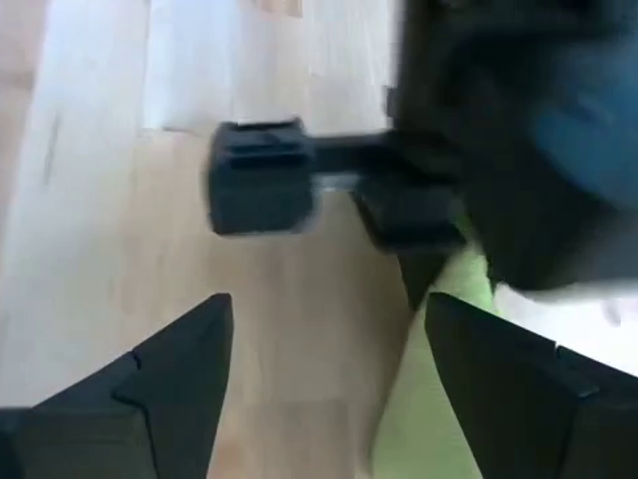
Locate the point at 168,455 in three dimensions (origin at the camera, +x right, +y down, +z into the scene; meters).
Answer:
(-0.022, 0.032, 0.063)

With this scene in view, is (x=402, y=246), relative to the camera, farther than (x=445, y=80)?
Yes

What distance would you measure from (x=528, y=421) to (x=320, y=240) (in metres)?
0.144

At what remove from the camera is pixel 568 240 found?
3.43 inches

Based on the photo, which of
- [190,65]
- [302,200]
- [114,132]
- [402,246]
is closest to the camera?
[302,200]

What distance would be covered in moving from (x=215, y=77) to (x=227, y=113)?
0.023 m

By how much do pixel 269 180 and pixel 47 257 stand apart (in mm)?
98

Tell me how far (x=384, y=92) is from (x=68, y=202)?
0.596ft

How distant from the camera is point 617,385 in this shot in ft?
0.216

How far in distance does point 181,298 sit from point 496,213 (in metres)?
0.124

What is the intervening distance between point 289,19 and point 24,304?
20.8 centimetres

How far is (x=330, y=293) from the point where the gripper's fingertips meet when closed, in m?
0.089

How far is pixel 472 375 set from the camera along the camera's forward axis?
0.087m

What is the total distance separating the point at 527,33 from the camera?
0.106 m

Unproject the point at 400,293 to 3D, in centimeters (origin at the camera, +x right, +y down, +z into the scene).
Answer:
(3.9, 2.6, 21.0)

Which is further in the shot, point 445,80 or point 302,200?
point 302,200

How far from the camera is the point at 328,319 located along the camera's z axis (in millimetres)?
193

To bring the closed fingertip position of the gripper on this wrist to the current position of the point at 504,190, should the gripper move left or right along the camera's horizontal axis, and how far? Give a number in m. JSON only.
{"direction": "right", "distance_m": 0.037}

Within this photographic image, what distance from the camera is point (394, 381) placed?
19.3 centimetres

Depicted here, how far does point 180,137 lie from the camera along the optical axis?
202 millimetres

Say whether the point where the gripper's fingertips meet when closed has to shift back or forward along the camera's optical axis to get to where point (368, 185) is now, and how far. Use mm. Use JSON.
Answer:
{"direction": "forward", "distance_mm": 39}

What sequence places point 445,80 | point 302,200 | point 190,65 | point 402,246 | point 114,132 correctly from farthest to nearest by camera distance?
point 190,65
point 114,132
point 402,246
point 302,200
point 445,80

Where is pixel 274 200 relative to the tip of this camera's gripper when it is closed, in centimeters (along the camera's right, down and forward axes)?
(-2.0, -3.2, 3.0)

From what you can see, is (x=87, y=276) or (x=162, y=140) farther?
(x=162, y=140)

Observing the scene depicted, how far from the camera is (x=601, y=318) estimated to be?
244 mm

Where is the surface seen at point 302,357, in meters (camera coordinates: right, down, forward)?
(-0.007, 0.050, 0.183)

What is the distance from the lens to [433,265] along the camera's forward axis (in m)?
0.180
